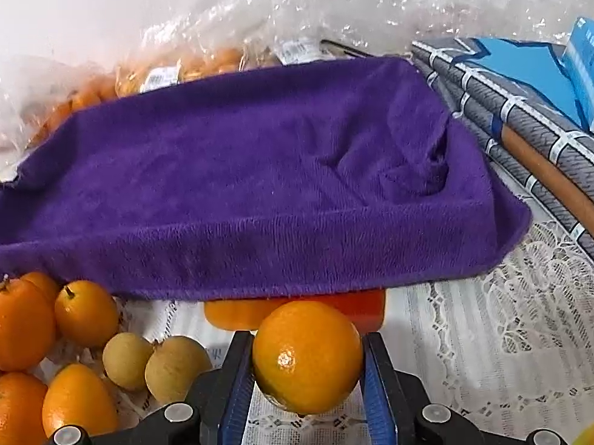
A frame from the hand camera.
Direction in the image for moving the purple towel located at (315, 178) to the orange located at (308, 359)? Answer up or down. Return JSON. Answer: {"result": "down"}
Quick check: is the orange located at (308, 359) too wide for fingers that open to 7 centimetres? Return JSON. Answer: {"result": false}
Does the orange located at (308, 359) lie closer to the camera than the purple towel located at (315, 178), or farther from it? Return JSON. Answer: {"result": "closer"}
